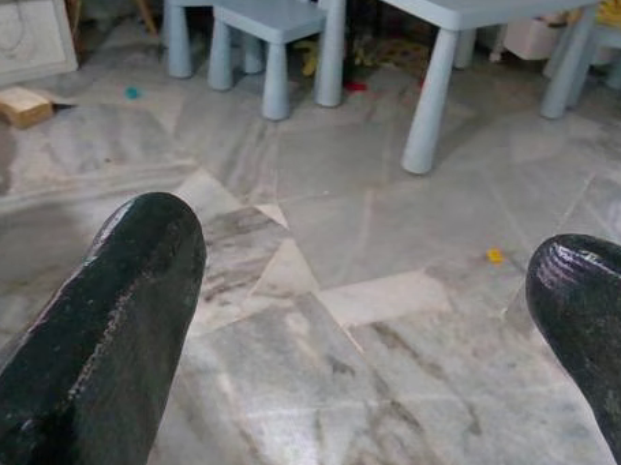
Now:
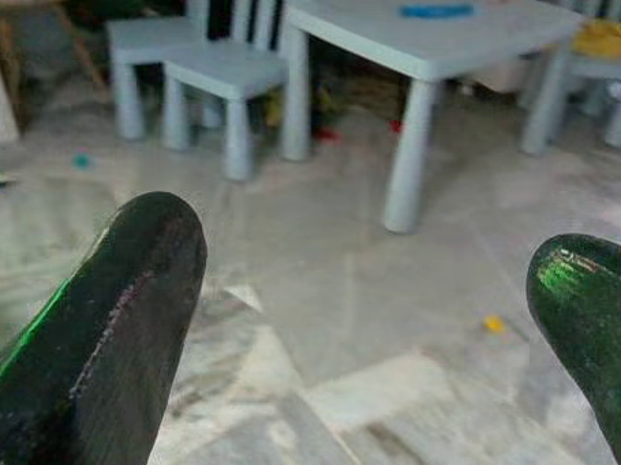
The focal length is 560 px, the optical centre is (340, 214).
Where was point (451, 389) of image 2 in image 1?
[449, 303]
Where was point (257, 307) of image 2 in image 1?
[283, 223]
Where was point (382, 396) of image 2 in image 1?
[387, 302]
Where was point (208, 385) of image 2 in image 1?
[236, 279]
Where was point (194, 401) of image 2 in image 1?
[223, 290]
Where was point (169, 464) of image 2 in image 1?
[200, 335]
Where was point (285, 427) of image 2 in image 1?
[301, 317]
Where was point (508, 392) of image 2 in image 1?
[500, 310]
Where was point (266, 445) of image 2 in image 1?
[283, 329]
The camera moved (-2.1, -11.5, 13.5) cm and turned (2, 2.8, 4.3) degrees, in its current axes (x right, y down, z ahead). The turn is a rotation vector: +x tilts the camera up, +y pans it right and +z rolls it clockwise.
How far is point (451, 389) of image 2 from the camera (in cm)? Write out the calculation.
Match in image 1: (449, 303)
Lens distortion: small
With the camera's turn undone = (449, 303) rotated by (-2, -2.8, -4.3) degrees = (428, 315)
Disparity in y = 315 - 389 = -74 px
Pixels from centre = 315 - 214 = 101 px
Depth = (focal length * move down - pixels from centre * move ahead) / disparity = (560 * (-11.5) - 101 * 13.5) / (-74) = (-6440 - 1363.5) / (-74) = -7803.5 / (-74) = 105.5 cm
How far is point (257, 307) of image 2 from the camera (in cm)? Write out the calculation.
Match in image 1: (283, 223)
Lens distortion: small
With the camera's turn undone = (283, 223) rotated by (-2, -2.8, -4.3) degrees = (257, 248)
Disparity in y = 248 - 307 = -59 px
Pixels from centre = 248 - 214 = 34 px
Depth = (focal length * move down - pixels from centre * move ahead) / disparity = (560 * (-11.5) - 34 * 13.5) / (-59) = (-6440 - 459) / (-59) = -6899 / (-59) = 116.9 cm
